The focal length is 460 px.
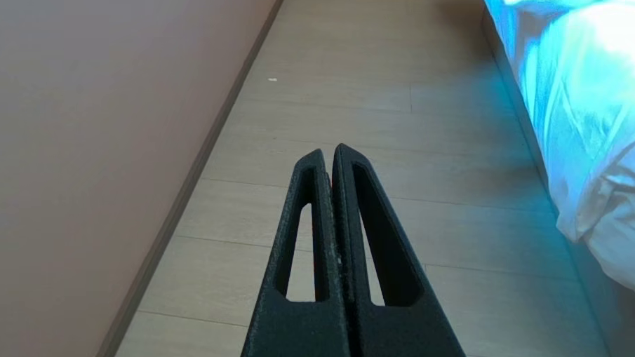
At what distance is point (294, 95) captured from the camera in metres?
1.508

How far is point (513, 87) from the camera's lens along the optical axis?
1525 mm

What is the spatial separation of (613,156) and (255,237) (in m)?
0.712

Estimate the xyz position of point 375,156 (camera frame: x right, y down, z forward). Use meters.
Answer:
(0.156, -0.061, 1.275)

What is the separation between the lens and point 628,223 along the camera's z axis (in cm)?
52.3

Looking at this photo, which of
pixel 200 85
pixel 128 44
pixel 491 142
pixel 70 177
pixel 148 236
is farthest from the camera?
pixel 491 142

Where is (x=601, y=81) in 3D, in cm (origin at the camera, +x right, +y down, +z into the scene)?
(33.7, -11.5, 56.5)

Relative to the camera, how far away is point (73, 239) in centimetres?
66.9

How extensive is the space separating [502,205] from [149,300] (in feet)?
2.765

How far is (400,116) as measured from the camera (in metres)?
1.432

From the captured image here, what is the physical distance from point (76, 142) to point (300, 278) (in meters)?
0.502

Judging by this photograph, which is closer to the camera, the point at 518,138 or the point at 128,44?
the point at 128,44

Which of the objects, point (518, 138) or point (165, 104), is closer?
point (165, 104)

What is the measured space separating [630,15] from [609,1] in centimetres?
6.8

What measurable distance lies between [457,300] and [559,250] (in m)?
0.289

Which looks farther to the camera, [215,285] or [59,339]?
[215,285]

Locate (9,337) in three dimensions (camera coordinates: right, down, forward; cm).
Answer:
(-38.9, 20.1, 54.8)

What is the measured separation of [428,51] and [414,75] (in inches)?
8.34

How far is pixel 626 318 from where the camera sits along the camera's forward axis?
0.780 metres

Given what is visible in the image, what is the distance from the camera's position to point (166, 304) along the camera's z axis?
34.90 inches

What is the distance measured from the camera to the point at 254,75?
1599 mm

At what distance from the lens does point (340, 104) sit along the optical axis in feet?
4.826

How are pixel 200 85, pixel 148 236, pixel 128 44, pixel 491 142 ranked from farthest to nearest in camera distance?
pixel 491 142, pixel 200 85, pixel 148 236, pixel 128 44
